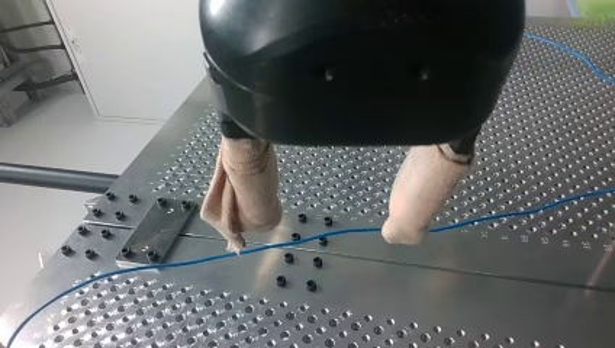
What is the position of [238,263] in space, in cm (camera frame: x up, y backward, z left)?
(-7.8, -45.7, 7.7)

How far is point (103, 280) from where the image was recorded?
44.8 cm

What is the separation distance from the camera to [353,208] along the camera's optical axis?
51.1 centimetres

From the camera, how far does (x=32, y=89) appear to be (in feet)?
7.020

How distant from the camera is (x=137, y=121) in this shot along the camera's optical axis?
1.961 m

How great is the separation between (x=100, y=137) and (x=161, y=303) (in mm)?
1692

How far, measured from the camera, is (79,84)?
2271 mm

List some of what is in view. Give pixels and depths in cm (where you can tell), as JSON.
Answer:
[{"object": "blue cable", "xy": [511, 215]}, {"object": "bench", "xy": [466, 305], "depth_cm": 40.4}]

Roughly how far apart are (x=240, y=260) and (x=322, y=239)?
90mm

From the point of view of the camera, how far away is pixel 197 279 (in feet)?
1.452

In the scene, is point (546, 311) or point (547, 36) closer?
point (546, 311)

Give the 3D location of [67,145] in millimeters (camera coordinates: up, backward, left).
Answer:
(177, -1863, 1032)

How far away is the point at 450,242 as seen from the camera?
1.520 feet

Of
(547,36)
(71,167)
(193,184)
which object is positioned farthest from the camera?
(71,167)

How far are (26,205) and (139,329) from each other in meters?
1.569

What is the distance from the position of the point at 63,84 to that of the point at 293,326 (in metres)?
2.342

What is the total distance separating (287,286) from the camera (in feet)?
1.413

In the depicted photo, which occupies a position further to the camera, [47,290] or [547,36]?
[547,36]
